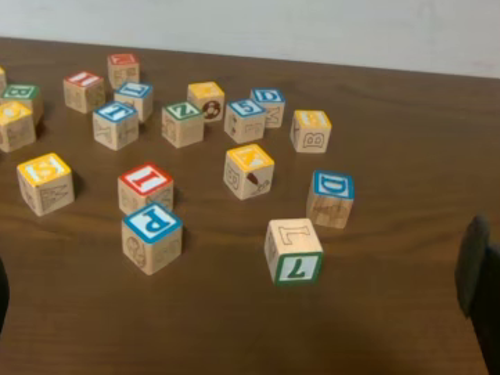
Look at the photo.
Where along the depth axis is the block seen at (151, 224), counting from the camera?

0.292 m

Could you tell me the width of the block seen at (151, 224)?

0.041 m

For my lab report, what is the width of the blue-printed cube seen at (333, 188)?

0.034 m

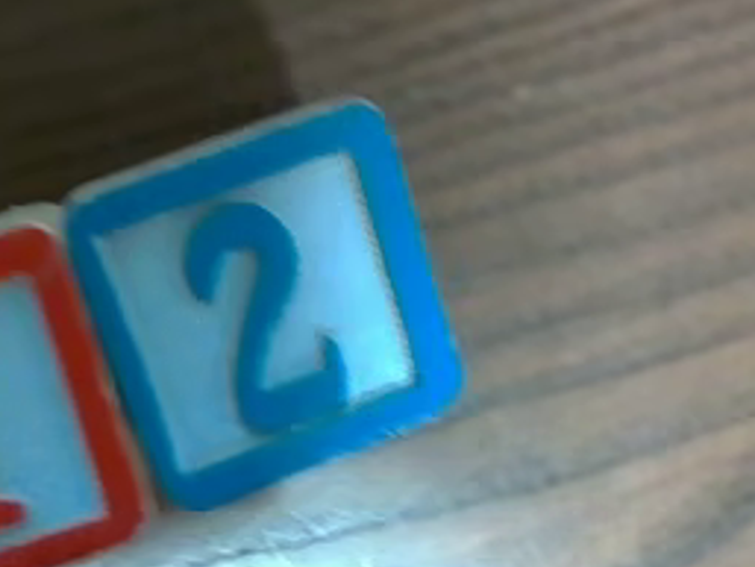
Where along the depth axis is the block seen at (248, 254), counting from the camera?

0.084 m

